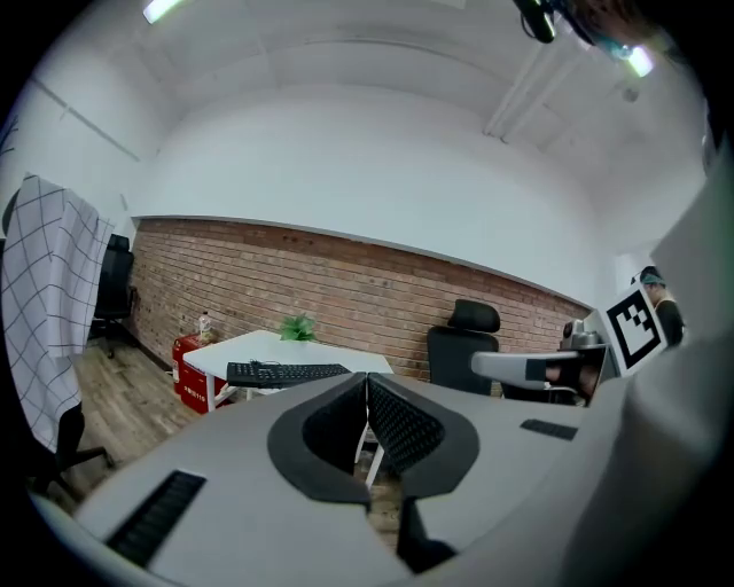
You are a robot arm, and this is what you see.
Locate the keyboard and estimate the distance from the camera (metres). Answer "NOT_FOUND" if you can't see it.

[287, 374], 0.500 metres

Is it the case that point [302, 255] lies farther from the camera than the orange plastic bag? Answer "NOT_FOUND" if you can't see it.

NOT_FOUND

